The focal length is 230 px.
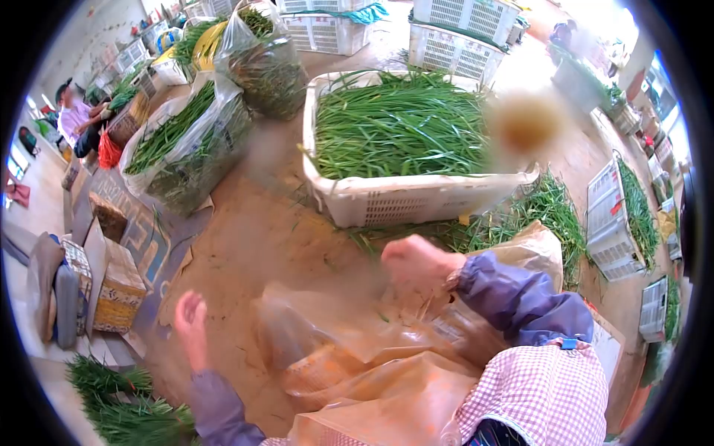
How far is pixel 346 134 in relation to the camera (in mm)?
614

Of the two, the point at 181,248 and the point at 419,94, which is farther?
the point at 181,248

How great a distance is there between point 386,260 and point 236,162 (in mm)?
812

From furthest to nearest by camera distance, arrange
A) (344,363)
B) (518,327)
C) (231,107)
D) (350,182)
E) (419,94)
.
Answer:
1. (231,107)
2. (419,94)
3. (350,182)
4. (344,363)
5. (518,327)

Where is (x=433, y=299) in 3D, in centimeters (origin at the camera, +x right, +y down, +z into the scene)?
(20.4, 18.3, 51.3)

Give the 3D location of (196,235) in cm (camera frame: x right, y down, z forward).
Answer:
(-66.9, 4.4, 82.4)

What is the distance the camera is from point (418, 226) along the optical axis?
81.9 cm

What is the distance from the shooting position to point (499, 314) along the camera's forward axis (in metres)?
0.281

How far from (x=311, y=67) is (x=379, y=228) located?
3.366 ft

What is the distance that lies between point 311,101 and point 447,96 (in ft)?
1.454

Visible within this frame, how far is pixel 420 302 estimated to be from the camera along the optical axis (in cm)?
53.0

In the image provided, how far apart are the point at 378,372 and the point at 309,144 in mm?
499

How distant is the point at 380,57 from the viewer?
4.268 ft

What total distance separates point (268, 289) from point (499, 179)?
0.590 m

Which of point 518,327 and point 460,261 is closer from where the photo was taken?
point 518,327

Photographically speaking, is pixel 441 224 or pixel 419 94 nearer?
pixel 419 94

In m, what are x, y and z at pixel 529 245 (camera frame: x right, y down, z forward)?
(0.368, 0.040, 0.361)

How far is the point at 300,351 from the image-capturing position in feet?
1.054

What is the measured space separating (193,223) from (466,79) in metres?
1.290

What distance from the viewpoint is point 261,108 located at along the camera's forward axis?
101.4cm

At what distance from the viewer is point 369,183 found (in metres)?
0.482

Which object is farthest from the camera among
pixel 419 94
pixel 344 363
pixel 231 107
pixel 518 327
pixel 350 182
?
pixel 231 107

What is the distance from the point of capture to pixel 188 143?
58.7 centimetres
